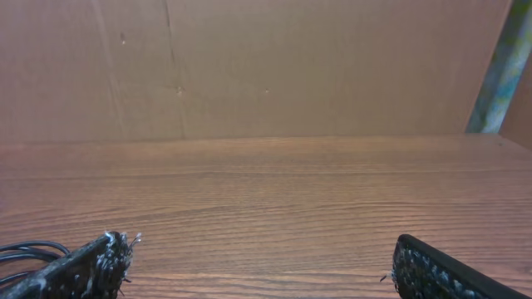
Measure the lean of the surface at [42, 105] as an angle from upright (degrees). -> 1°
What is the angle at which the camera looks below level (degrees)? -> 26°
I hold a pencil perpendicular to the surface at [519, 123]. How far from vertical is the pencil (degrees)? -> 89°
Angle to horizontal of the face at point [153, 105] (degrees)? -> 89°
